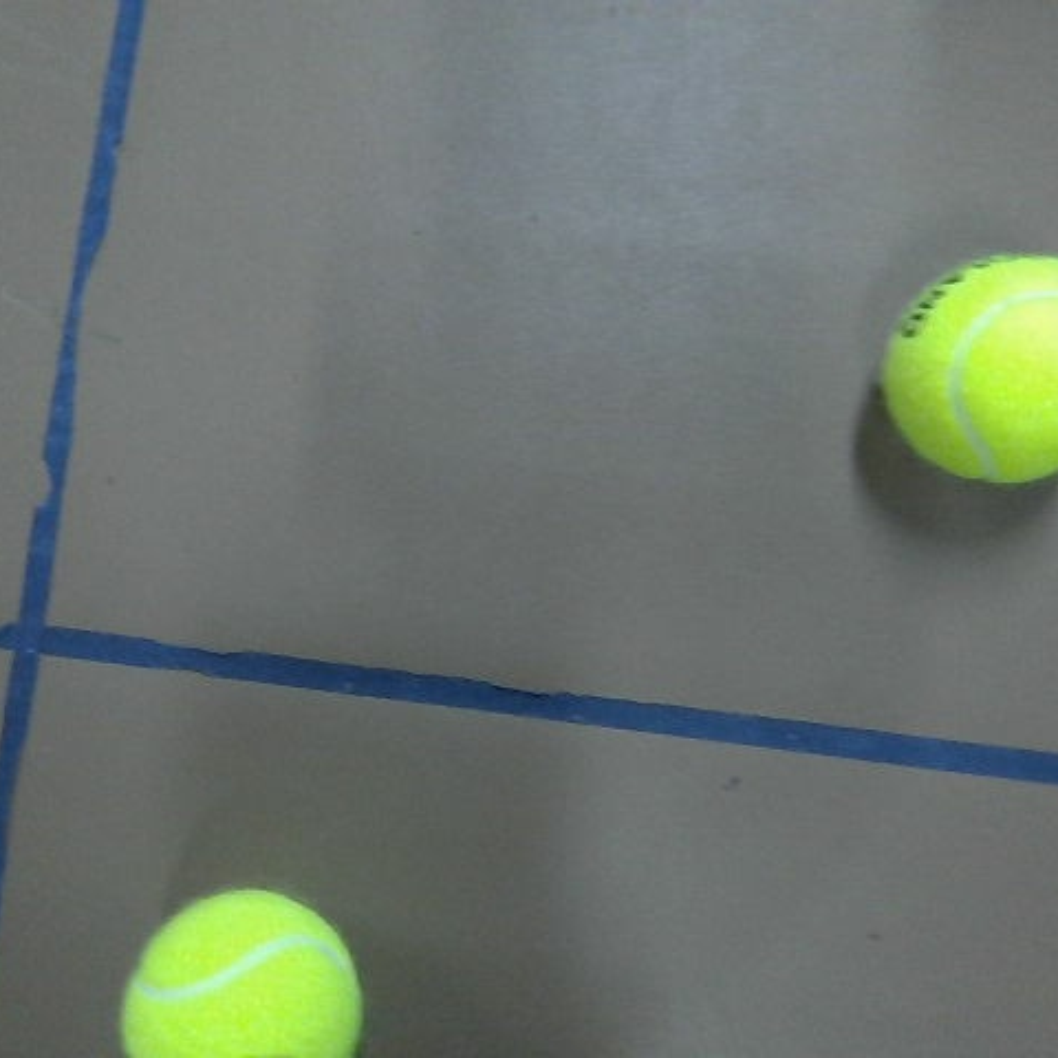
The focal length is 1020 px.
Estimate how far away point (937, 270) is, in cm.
34.6
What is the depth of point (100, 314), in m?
0.36
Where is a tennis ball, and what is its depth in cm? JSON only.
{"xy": [1010, 373], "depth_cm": 28.3}
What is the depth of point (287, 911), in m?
0.30
